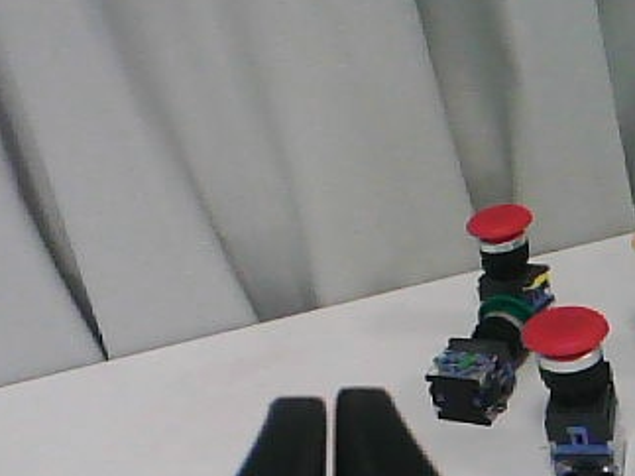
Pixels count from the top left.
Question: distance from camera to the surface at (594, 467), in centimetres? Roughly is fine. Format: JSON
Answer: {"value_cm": 44}

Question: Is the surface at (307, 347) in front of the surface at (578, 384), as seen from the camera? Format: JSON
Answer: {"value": false}

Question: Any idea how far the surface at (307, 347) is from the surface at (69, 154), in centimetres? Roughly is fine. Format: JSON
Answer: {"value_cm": 20}

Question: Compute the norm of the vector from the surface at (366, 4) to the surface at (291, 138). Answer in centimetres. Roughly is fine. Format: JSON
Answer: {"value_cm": 10}

